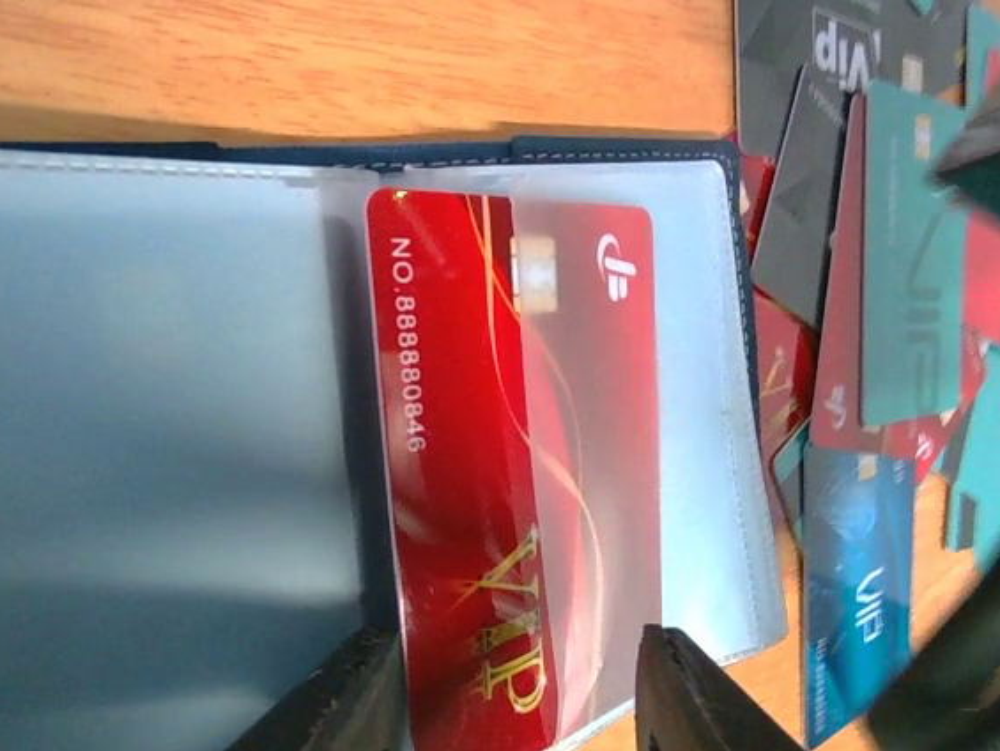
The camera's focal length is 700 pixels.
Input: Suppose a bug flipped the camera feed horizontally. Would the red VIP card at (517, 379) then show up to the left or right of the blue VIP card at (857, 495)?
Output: right
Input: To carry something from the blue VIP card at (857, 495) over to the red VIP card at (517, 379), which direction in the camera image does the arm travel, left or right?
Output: left
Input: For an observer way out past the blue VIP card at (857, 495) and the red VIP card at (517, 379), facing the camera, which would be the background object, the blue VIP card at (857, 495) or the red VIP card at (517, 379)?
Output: the red VIP card
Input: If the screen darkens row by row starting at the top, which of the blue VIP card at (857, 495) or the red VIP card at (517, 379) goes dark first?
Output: the red VIP card
